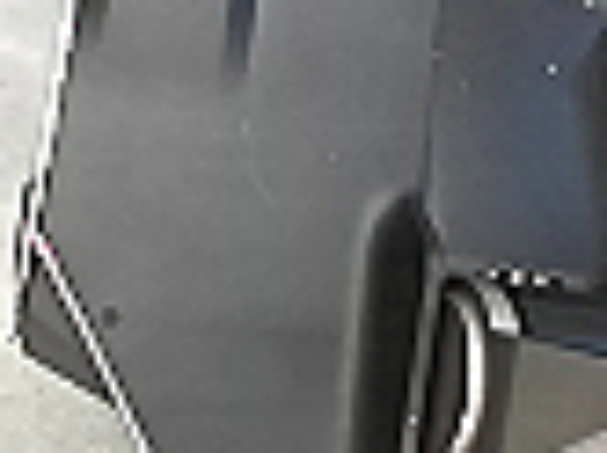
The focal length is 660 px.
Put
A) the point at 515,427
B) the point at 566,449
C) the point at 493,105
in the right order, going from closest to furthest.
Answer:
the point at 566,449
the point at 515,427
the point at 493,105

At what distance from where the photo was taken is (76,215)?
39.6cm

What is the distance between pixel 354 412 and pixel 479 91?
0.264m

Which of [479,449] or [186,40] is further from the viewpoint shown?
[186,40]

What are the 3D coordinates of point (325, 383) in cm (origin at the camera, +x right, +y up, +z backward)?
(1.4, -9.5, -39.9)

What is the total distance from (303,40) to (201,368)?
21.3cm

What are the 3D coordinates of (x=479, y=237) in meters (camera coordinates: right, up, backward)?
(0.130, -0.008, -0.478)

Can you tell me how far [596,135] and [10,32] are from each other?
1.823 feet

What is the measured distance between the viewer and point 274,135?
1.384 feet

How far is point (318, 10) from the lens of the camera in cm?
43.8

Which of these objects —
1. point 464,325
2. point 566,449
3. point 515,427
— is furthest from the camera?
point 464,325

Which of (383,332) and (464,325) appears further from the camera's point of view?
(383,332)

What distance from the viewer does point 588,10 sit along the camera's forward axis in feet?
1.784

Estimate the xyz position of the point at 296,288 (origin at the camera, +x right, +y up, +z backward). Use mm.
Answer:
(-3, -38, -407)

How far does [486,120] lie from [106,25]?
0.269m

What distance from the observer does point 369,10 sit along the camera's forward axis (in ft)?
1.460

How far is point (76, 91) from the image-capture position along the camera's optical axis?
0.405 meters

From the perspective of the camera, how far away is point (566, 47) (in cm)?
53.5

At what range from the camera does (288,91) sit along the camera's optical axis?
0.427 meters

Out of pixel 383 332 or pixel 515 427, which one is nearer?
pixel 515 427

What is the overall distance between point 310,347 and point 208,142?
138 mm

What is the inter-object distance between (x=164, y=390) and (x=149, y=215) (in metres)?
0.101

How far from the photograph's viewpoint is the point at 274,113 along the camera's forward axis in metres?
0.424
